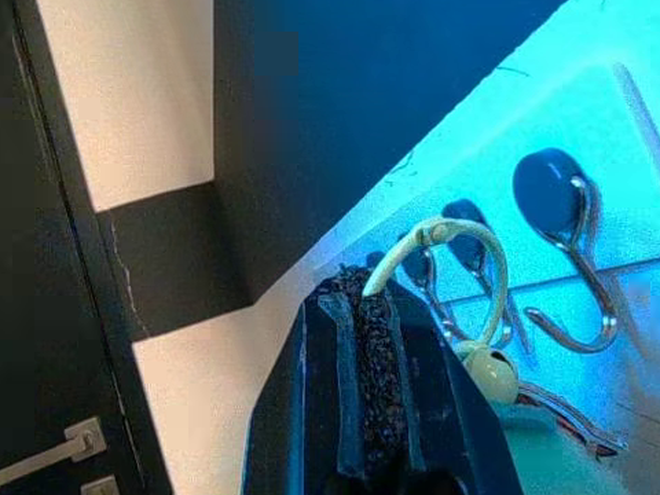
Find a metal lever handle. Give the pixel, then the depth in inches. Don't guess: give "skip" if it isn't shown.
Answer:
(50, 453), 32.1 inches
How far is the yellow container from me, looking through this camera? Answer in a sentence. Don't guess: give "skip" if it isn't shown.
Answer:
skip
